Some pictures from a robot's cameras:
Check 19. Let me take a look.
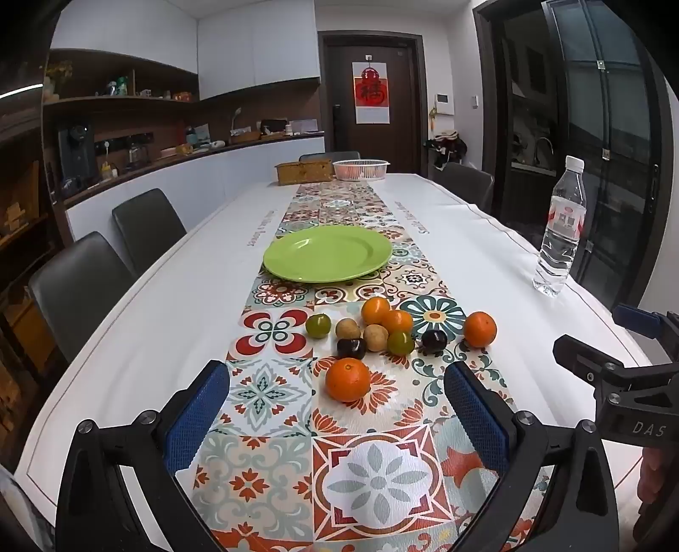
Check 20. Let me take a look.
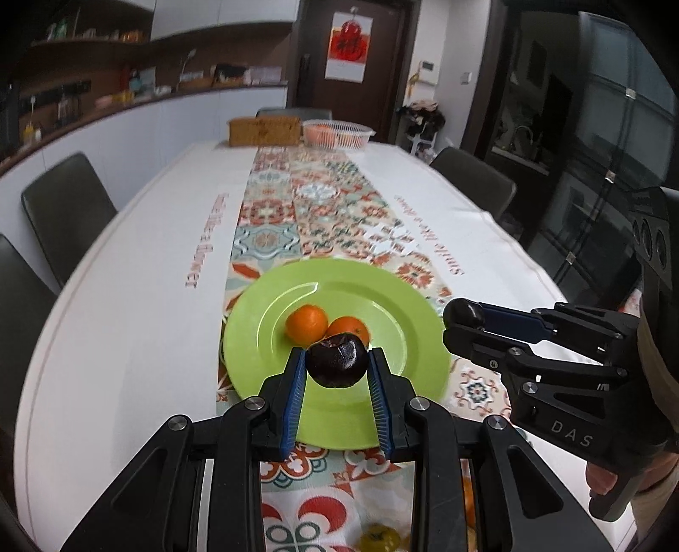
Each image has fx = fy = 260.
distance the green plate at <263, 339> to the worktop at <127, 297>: 7.9 inches
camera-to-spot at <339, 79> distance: 66.0 inches
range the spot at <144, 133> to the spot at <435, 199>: 63.0 inches
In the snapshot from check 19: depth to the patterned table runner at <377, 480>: 6.0 inches
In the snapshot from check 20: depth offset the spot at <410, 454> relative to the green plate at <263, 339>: -6.7 inches
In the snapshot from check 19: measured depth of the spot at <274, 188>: 42.5 inches
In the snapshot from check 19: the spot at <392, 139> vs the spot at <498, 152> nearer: the spot at <498, 152>
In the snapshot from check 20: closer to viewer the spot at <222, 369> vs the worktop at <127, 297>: the spot at <222, 369>
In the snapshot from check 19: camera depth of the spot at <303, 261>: 17.3 inches
